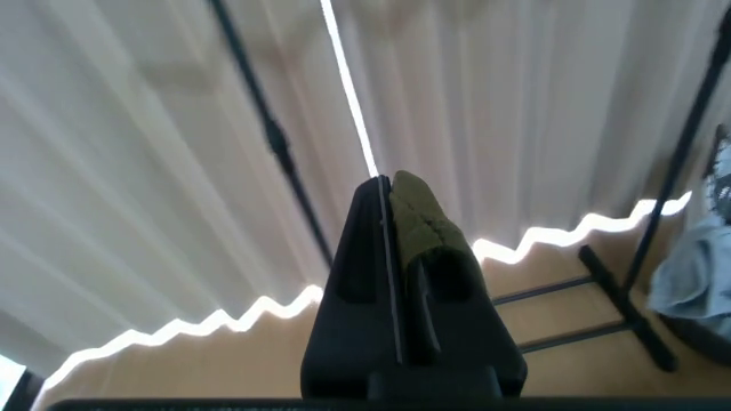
[request] Could you check which is nearer to the camera, the spot at pixel 625,258 or the spot at pixel 328,160?
[reply] the spot at pixel 328,160
[request] Check whether the distance from the camera to the spot at pixel 40,106 exceeds 20 inches.
[reply] yes
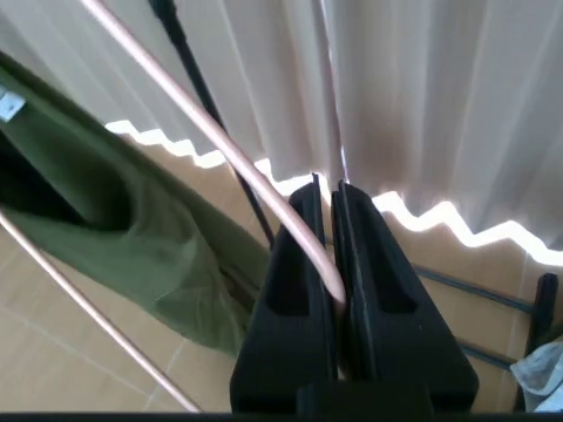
[request] Could you check which is nearer to the camera, the spot at pixel 556,58 or the spot at pixel 433,82?
[reply] the spot at pixel 556,58
[request] Check whether the distance from the camera to the spot at pixel 352,147 exceeds 80 inches.
[reply] no
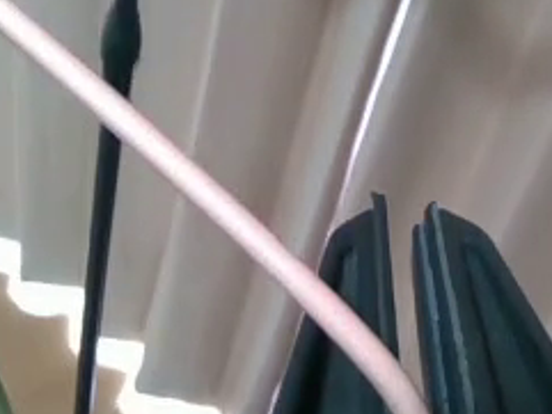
[request] Could you check which is nearer to the camera, the spot at pixel 193,101 or the spot at pixel 516,204?
[reply] the spot at pixel 516,204
[request] Check whether the distance from the camera to the spot at pixel 200,5 exceeds 80 inches.
[reply] no
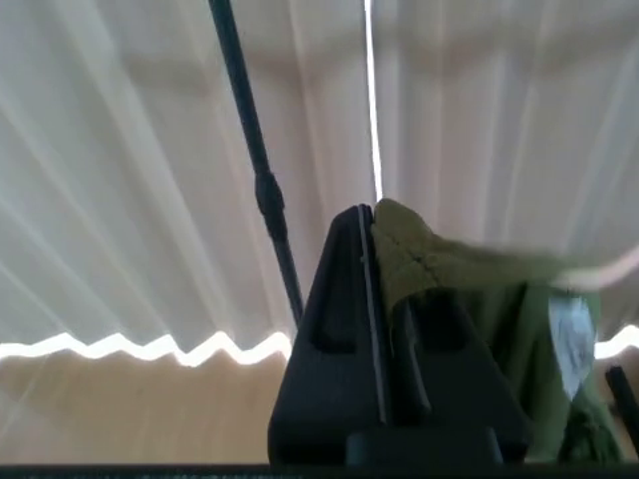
[request] Could you check which is nearer to the camera, the spot at pixel 212,196 or the spot at pixel 163,454?
[reply] the spot at pixel 212,196
[request] Check whether the distance from the camera to the spot at pixel 465,139 exceeds 14 inches.
[reply] yes
